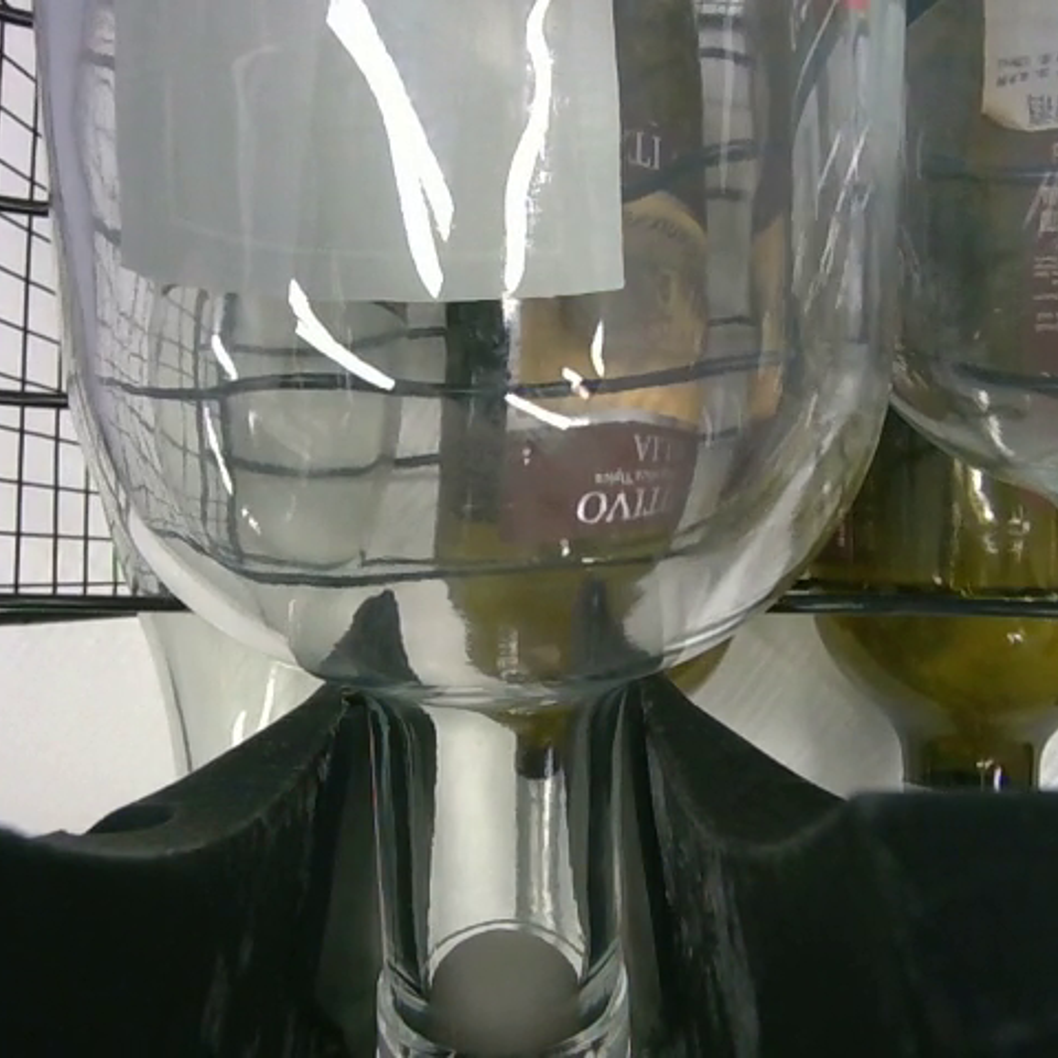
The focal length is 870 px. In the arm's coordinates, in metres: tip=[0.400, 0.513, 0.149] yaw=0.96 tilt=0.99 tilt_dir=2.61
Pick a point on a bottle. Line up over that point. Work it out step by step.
Bottle: at (973, 693)
Where the gripper would land: (506, 648)
Gap right in the image ≈ 0.093 m
Gap up in the image ≈ -0.012 m
Image right, in the arm's axes = (cos(yaw), sin(yaw)) = (cos(0.96), sin(0.96)) = (0.574, 0.819)
Image up, in the arm's axes = (-sin(yaw), cos(yaw)) = (-0.819, 0.574)
Move = gap right × image right + gap up × image up = 0.093 × (0.574, 0.819) + (-0.012) × (-0.819, 0.574) = (0.063, 0.069) m
Target = tip + move = (0.400, 0.513) + (0.063, 0.069) = (0.463, 0.582) m
Length of the move = √(0.063² + 0.069²) = 0.093 m
Already lined up (within 0.02 m)? 0.093 ≥ 0.02, so no
